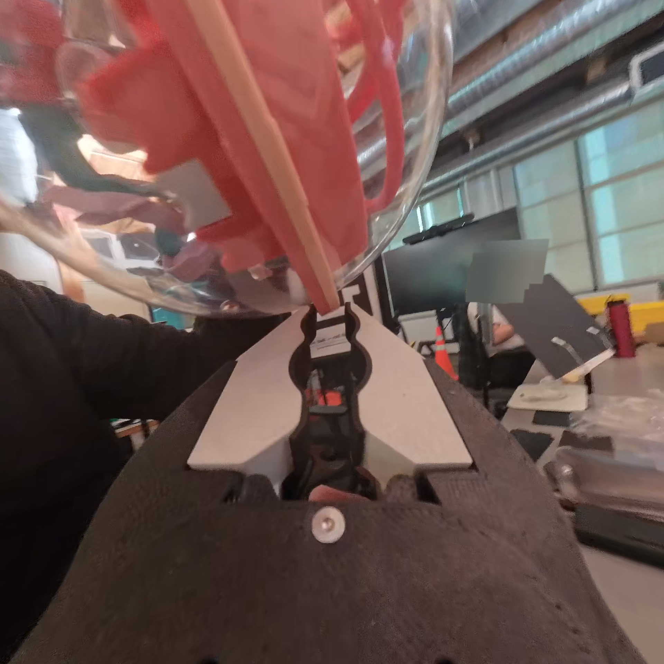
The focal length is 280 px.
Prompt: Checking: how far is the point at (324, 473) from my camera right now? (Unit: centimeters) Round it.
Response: 173 cm

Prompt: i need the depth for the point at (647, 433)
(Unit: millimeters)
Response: 459 mm

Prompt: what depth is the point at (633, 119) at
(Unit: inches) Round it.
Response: 132 in

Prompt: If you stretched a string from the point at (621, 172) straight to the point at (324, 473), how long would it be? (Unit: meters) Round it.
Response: 5.00 m

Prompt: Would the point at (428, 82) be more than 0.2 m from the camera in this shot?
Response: No

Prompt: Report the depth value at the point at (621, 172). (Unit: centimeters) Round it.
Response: 349 cm

